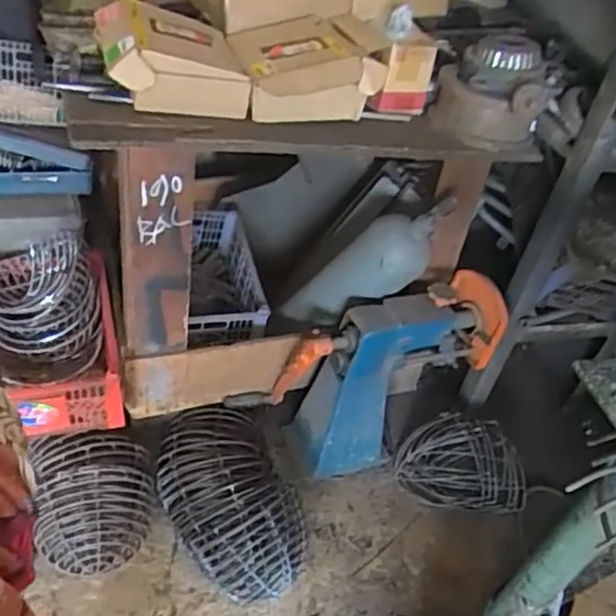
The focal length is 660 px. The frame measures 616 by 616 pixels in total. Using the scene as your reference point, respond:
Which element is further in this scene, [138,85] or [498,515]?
[498,515]

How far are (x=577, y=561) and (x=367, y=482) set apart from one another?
0.862 meters

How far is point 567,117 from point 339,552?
102.2cm

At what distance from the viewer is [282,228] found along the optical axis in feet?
6.868

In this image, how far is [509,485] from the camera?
60.02 inches

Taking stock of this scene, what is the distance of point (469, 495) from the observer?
1499mm

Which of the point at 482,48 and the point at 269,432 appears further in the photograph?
the point at 269,432

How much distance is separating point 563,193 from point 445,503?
0.733m

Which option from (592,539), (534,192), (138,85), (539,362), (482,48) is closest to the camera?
(592,539)

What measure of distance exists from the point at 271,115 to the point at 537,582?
0.861m

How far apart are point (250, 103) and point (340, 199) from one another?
0.771 meters

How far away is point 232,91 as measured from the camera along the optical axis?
116.2 centimetres

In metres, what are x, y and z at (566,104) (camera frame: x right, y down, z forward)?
(0.529, -0.416, 1.342)

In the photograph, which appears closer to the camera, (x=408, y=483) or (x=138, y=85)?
(x=138, y=85)

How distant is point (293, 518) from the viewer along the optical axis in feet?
4.708

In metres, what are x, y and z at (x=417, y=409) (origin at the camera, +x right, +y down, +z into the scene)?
(0.290, 0.268, 1.733)

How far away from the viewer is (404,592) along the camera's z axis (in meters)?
1.362

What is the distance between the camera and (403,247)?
137.6 cm

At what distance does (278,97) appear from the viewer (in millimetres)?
1154

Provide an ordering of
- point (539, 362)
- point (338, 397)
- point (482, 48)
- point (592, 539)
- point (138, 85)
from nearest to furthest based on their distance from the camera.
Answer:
point (592, 539)
point (138, 85)
point (482, 48)
point (338, 397)
point (539, 362)

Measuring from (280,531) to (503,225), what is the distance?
95.7cm

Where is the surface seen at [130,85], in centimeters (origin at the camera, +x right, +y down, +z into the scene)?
(-30.1, -37.7, 111.2)

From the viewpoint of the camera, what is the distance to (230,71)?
1146mm
